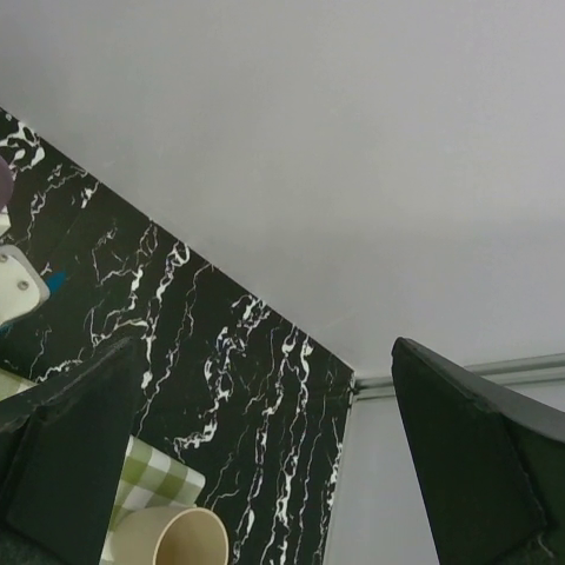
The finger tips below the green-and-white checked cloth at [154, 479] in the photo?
No.
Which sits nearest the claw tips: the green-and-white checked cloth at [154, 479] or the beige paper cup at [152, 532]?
Between the green-and-white checked cloth at [154, 479] and the beige paper cup at [152, 532], the closer to the fingers is the beige paper cup.
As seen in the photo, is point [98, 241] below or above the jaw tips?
In the photo, point [98, 241] is above the jaw tips.
